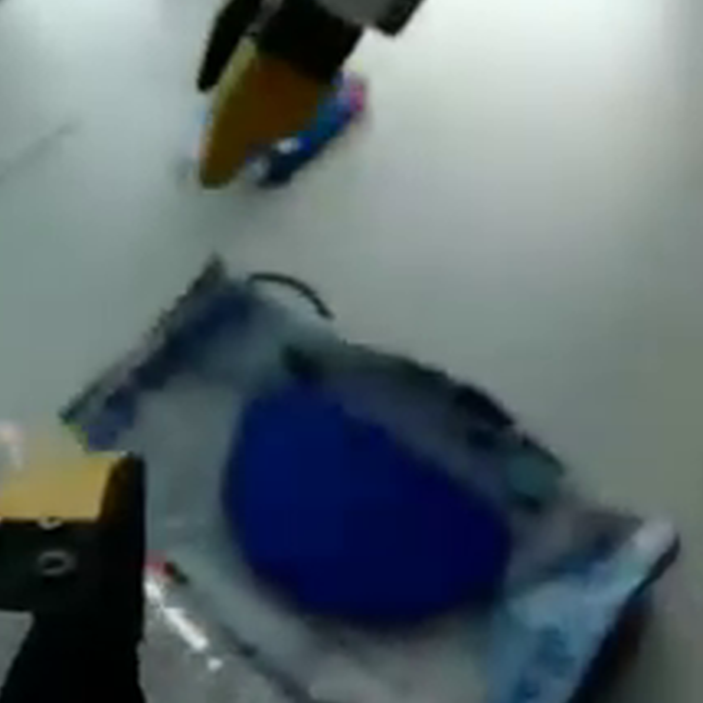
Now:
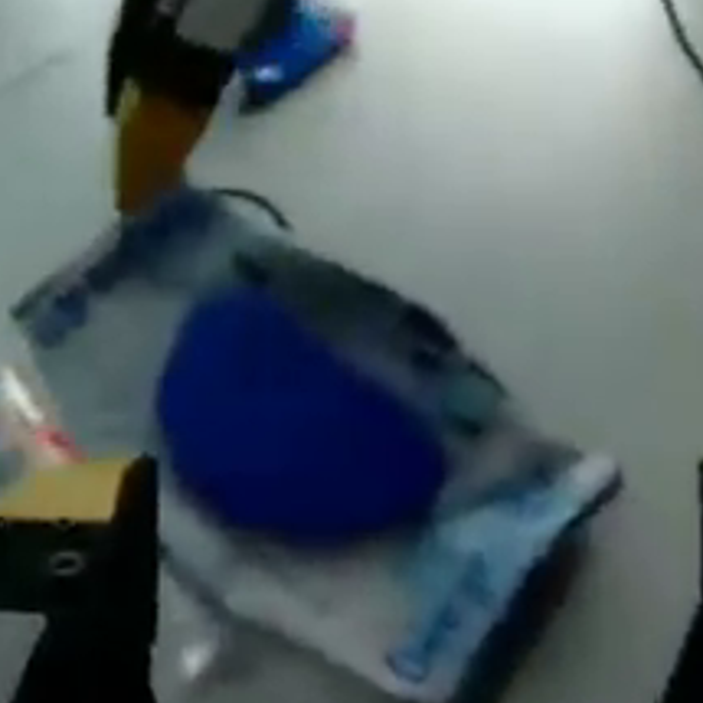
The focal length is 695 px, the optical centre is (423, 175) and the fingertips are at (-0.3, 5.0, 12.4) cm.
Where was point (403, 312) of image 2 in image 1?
[455, 393]
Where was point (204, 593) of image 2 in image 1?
[287, 683]
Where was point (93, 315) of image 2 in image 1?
[144, 414]
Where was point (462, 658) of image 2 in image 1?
out of view
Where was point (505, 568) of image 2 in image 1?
[579, 638]
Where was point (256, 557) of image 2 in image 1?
[336, 644]
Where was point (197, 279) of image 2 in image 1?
[246, 373]
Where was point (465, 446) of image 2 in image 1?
[528, 522]
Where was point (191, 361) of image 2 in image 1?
[251, 455]
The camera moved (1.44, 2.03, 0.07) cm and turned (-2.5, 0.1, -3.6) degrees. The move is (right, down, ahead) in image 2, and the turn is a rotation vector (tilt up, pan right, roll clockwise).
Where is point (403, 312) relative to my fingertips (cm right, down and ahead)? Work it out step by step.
Same point in image 1: (455, 393)
Lens distortion: too large to triangulate
Estimated depth ≈ 26.5 cm
Right of the camera = (x − centre x) × depth / focal length = (403 − 423) × 26.5 / 695 = -0.8 cm
Down from the camera = (y − centre y) × depth / focal length = (312 − 175) × 26.5 / 695 = 5.2 cm
From the fingertips = (right, down, depth) − fingertips = (-0.8, 5.2, 26.5) − (-0.3, 5.0, 12.4) = (-0.5, 0.2, 14.1) cm
Between the fingers? no
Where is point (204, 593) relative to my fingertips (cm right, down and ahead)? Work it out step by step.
Same point in image 1: (287, 683)
Lens distortion: large, but it has little effect on this depth
Without the rotation = (287, 683) rotated by (2.5, -0.1, 3.6) degrees = (260, 629)
Parallax in x = 260 − 204 = 56 px
Pixels from centre = 260 − 423 = -163 px
Depth = (focal length × move right − pixels from centre × move ahead) / parallax = (695 × 1.44 − (-163) × 0.07) / 56 = (1000.8 − (-11.41)) / 56 = 1012.21 / 56 = 18.1 cm
Right of the camera ≈ -6.8 cm
Down from the camera ≈ 13.1 cm
From the fingertips = (right, down, depth) − fingertips = (-6.8, 13.1, 18.1) − (-0.3, 5.0, 12.4) = (-6.5, 8.1, 5.7) cm
Between the fingers? no
